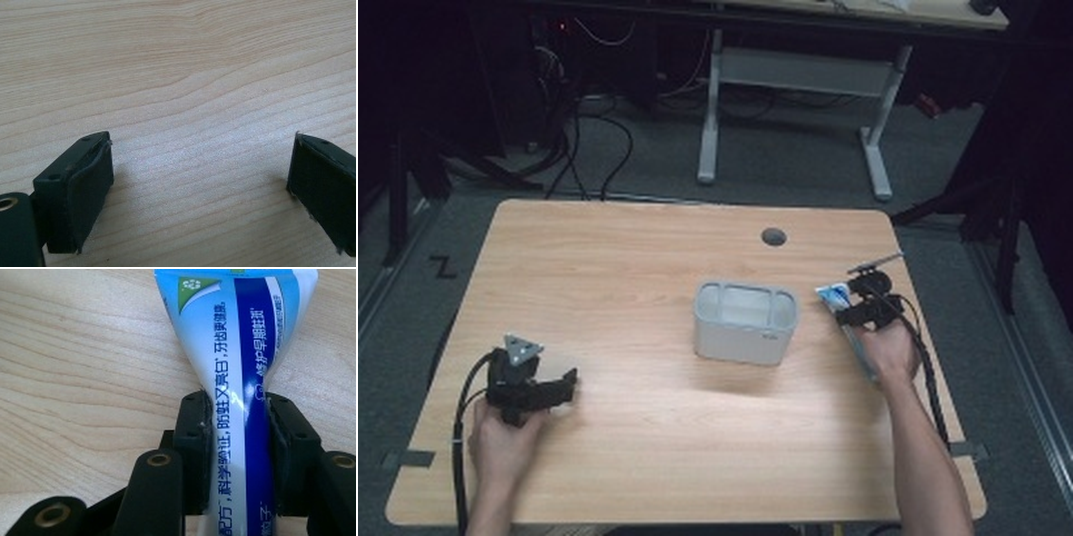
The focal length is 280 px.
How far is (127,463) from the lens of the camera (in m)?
0.120

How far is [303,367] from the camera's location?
0.387 feet

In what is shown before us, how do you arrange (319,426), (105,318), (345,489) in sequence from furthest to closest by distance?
(105,318), (319,426), (345,489)

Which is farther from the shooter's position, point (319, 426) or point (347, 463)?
point (319, 426)

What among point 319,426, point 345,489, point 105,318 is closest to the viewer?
point 345,489

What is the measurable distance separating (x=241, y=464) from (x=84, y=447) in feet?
0.242

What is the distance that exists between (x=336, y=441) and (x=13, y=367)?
143 mm

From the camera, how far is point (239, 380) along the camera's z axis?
0.079 metres

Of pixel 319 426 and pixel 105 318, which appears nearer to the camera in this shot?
pixel 319 426

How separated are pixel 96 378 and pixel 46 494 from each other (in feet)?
0.171

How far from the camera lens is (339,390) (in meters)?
0.114

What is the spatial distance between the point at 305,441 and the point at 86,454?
0.293 ft

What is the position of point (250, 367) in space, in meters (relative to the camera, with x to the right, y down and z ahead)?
(0.021, -0.010, 0.079)

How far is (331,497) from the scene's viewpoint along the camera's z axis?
0.057m

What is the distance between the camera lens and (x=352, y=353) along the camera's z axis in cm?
11.6

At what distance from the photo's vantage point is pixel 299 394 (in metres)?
0.116

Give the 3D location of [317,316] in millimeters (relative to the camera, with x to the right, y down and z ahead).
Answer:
(63, -39, 121)

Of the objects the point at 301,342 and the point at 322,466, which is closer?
the point at 322,466

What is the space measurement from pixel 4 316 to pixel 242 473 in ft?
0.424

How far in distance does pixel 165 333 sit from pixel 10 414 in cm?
7.5

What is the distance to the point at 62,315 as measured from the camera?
0.136 metres

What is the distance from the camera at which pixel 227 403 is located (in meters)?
0.079

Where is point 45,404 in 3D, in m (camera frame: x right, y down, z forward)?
(-0.056, 0.001, 0.129)
